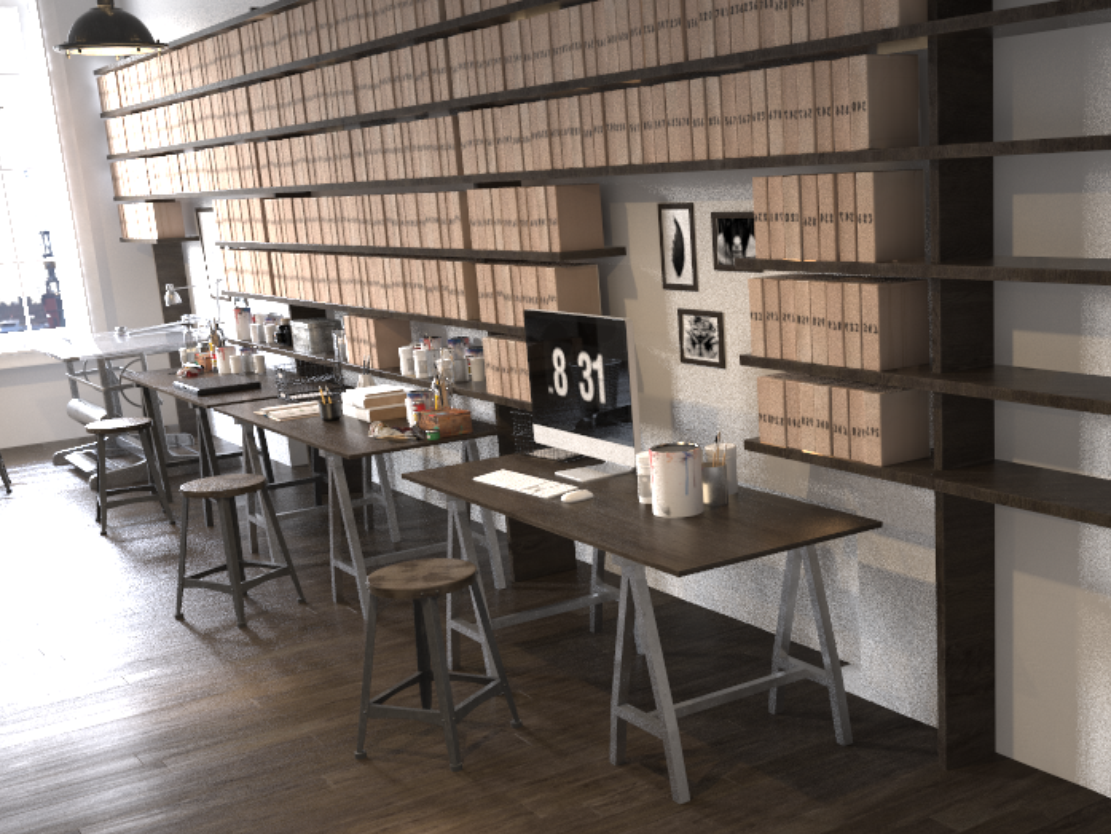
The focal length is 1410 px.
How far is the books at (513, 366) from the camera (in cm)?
537.3
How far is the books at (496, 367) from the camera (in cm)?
549.0
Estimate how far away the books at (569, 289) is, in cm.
497.6
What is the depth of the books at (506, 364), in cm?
543.0
